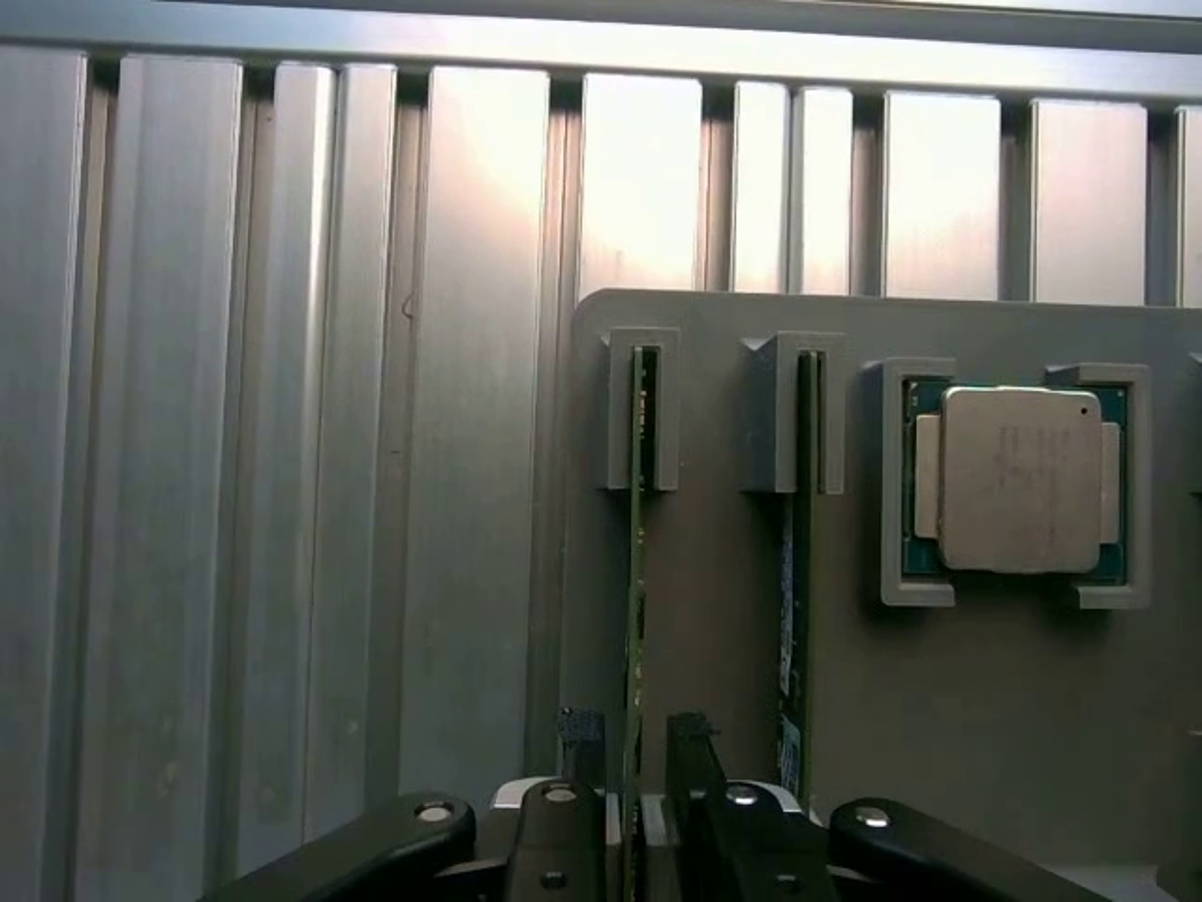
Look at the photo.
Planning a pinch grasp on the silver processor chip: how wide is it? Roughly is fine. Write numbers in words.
Four centimetres
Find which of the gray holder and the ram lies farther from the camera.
The gray holder
